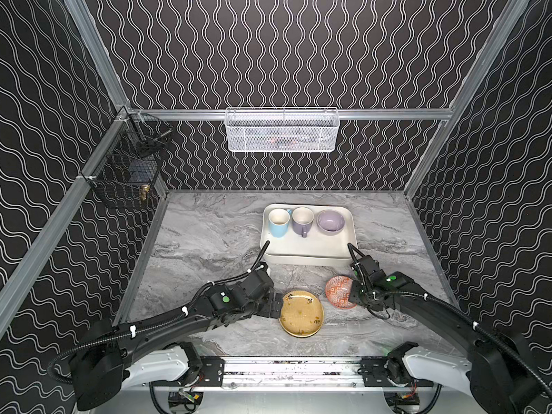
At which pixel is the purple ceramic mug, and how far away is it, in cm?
(303, 216), 108.4 cm
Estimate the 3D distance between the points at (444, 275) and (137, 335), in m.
1.07
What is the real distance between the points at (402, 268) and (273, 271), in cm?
49.2
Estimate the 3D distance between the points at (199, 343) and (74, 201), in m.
0.54
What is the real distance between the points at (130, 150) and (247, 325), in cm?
79.4
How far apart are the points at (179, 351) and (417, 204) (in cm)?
114.6
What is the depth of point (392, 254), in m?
1.02
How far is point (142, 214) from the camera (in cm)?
108.3
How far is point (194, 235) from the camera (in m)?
1.07
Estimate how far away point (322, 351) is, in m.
0.80
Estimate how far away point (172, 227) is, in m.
1.10
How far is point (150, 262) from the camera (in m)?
0.99
